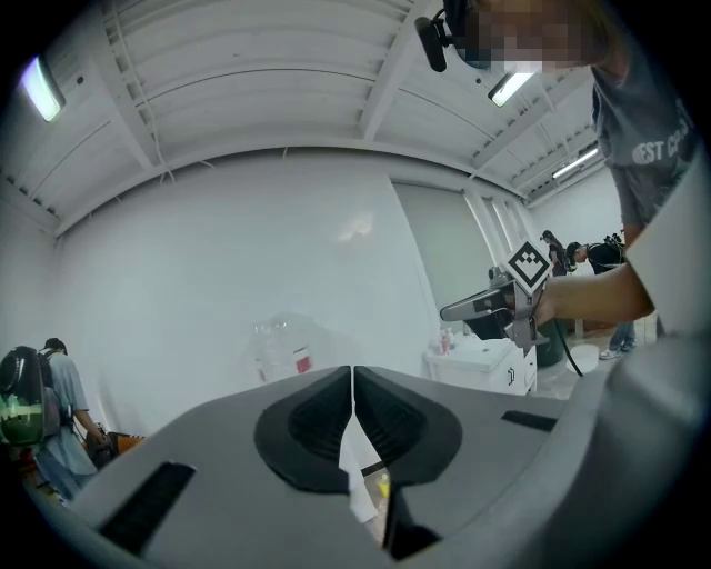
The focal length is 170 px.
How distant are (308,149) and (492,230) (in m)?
2.414

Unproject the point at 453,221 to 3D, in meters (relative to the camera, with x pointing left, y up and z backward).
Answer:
(-1.207, 0.768, -1.781)

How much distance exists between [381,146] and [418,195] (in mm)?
682

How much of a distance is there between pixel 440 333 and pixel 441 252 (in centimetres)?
85.3

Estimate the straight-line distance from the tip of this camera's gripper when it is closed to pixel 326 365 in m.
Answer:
0.922

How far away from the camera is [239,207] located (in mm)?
943

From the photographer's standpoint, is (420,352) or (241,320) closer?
(241,320)

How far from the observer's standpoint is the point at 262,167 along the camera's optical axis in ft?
3.449

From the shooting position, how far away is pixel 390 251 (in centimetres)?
121.3

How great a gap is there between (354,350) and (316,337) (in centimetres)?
25.2

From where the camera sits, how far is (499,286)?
0.229 metres

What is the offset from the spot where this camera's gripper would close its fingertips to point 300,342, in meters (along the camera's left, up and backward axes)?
(0.224, -0.182, -0.533)

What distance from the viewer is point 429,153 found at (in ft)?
4.759

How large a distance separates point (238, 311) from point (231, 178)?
991 millimetres

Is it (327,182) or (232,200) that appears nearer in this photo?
(232,200)

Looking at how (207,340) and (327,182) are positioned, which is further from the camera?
(327,182)

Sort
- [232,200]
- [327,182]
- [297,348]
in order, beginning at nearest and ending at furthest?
[297,348] → [232,200] → [327,182]

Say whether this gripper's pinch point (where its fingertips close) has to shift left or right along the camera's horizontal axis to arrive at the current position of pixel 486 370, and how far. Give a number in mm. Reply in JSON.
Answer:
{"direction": "right", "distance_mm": 697}

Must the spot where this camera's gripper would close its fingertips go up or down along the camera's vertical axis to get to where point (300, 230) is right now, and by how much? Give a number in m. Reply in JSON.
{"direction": "up", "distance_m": 0.411}

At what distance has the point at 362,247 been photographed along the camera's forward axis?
1150mm

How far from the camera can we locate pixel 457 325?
4.372 ft

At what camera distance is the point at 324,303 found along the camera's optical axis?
0.991 m

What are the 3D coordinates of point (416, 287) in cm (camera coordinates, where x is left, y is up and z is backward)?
(-46.8, -1.7, -121.6)

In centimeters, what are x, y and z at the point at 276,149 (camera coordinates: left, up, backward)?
(66.1, 115.6, -112.0)

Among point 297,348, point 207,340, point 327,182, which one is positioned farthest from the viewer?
point 327,182

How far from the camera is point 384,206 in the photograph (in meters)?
1.300

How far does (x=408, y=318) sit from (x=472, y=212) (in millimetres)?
2015
